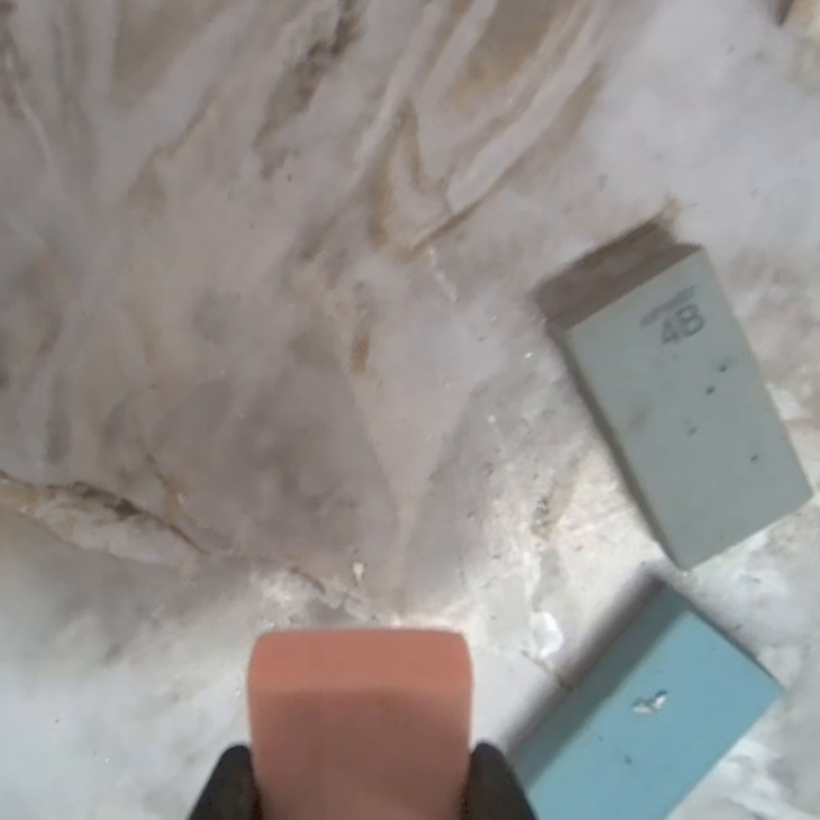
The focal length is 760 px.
The grey-green eraser at pixel (x=661, y=358) — how wide is it in reality?
(a) 2 inches
(b) 1 inch
b
distance camera the grey-green eraser at pixel (x=661, y=358)
(a) 5 inches
(b) 10 inches
a
The grey-green eraser at pixel (x=661, y=358), length end to end?
(a) 1 inch
(b) 2 inches
b
